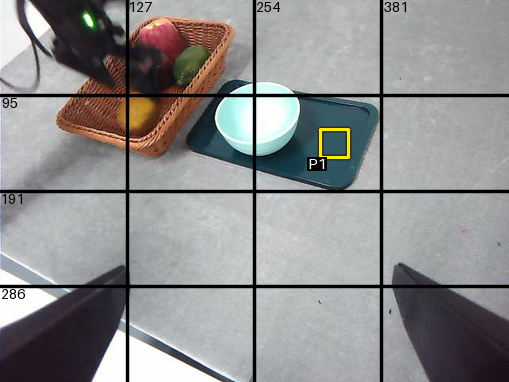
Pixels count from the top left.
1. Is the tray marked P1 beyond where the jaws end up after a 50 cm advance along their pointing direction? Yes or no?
No
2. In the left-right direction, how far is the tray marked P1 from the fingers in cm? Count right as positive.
10.6
